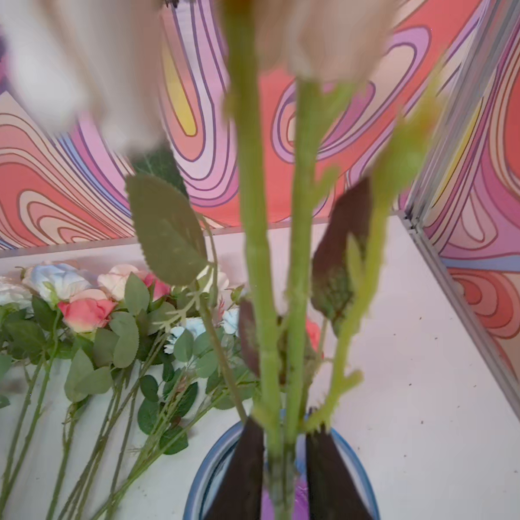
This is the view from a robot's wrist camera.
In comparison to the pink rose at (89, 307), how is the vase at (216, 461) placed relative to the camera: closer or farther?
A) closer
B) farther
A) closer
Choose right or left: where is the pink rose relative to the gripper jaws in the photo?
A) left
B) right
A) left
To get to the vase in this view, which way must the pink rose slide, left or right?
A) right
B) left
A) right
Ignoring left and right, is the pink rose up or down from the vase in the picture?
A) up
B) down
A) up
